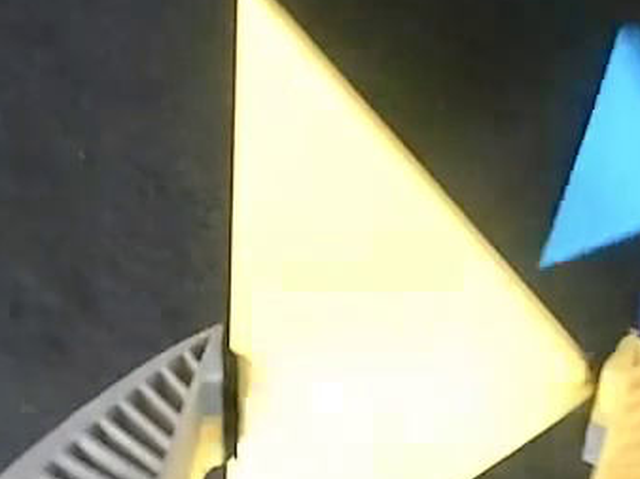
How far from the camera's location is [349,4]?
163 millimetres

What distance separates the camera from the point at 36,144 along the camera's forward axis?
176 millimetres

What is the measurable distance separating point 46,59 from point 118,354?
69 mm

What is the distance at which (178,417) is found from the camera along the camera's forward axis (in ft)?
0.357

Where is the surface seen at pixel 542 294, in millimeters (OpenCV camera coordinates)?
(48, 12, 189)

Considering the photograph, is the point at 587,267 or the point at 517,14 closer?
the point at 517,14

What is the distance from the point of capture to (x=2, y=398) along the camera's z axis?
7.99 inches

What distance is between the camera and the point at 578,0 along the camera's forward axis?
16.3cm

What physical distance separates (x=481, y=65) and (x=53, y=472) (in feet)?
0.365

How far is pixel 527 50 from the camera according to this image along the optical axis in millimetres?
167

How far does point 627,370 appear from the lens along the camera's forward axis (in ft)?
0.397

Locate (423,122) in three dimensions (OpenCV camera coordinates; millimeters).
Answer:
(21, -24, 173)

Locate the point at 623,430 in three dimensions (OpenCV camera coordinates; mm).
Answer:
(37, 24, 108)

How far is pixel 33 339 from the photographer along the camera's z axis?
0.642 feet

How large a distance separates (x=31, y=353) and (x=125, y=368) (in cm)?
2.2

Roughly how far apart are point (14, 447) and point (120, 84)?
97 millimetres

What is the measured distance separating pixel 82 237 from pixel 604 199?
0.356ft

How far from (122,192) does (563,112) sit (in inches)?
3.60

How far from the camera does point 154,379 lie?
0.116 metres
